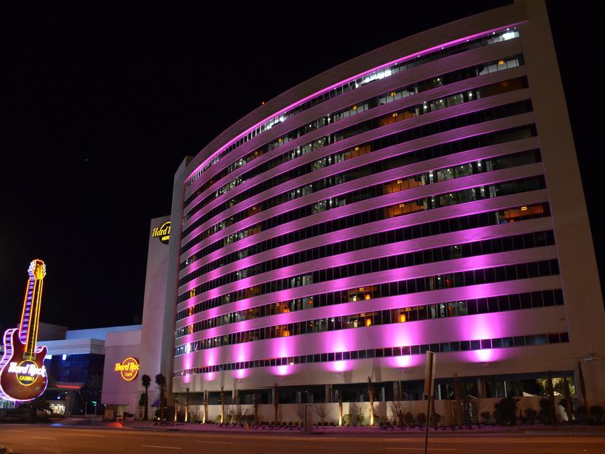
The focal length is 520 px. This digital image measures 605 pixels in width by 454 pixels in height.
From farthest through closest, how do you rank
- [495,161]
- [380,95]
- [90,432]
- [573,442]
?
[380,95]
[495,161]
[90,432]
[573,442]

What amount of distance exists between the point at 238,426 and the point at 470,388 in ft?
85.7

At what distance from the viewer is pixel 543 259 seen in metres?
51.7

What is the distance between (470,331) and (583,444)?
30140 mm

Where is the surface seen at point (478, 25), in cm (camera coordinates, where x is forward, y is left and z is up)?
(6058, -2079, 2370)

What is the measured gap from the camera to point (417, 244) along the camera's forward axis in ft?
192

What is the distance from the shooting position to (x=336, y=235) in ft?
217

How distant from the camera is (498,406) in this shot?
44789 millimetres

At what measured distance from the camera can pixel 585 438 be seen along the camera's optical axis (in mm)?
28954

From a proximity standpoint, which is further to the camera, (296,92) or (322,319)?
(296,92)

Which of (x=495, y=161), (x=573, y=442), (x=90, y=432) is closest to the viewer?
(x=573, y=442)

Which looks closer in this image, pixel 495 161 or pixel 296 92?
pixel 495 161

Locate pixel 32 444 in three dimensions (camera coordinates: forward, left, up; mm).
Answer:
(31064, 15955, -12879)

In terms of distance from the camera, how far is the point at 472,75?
59881 mm

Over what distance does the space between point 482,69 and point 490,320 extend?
2868cm

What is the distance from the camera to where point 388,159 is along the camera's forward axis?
63.5 metres

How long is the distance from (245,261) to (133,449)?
51835 mm

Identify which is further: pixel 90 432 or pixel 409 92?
pixel 409 92

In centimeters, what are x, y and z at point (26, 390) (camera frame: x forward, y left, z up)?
(7898, 4146, -2449)

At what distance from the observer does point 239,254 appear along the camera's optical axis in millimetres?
80214

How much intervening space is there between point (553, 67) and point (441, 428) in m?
40.4

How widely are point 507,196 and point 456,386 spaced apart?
2055cm

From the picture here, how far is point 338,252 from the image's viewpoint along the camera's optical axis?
215 feet
